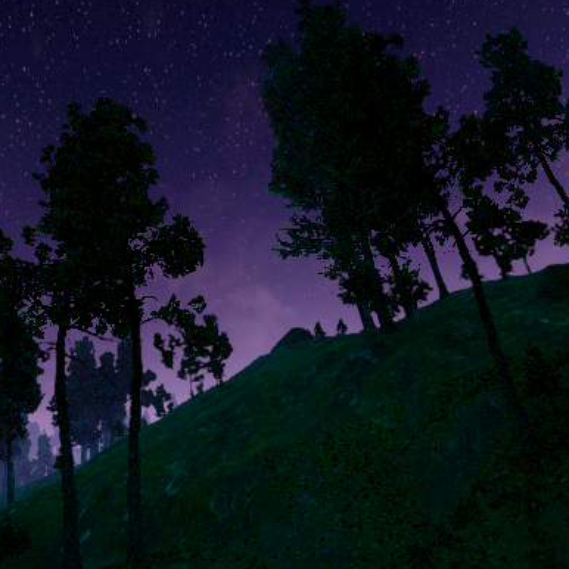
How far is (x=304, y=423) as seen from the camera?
134 ft

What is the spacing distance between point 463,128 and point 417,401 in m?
20.7

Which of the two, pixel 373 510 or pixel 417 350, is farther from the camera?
pixel 417 350

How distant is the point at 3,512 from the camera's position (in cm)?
5336

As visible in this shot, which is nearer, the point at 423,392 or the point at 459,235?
the point at 459,235

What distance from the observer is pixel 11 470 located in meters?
75.3

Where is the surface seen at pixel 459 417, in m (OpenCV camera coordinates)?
(10.54, 7.91, 29.18)

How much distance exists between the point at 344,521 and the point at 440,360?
16.8 m

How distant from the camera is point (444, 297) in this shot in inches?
2507

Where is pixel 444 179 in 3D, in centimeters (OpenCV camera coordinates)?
(873, -581, 2516)

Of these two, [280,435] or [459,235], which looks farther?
[280,435]

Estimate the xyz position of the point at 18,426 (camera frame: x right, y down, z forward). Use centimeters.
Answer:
(-4279, 2250, 7917)

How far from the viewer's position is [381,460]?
107 feet

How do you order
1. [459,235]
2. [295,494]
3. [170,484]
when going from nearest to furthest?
1. [459,235]
2. [295,494]
3. [170,484]

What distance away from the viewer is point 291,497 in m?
32.5

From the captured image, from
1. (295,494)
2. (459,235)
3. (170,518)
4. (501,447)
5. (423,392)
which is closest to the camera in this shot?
(459,235)

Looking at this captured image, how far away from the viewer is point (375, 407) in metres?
37.8

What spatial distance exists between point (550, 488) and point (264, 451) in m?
23.7

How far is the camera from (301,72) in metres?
62.9

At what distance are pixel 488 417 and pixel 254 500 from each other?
56.9ft

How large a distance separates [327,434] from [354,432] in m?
2.32

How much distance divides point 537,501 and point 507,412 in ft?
29.9

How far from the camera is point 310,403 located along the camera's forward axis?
146ft
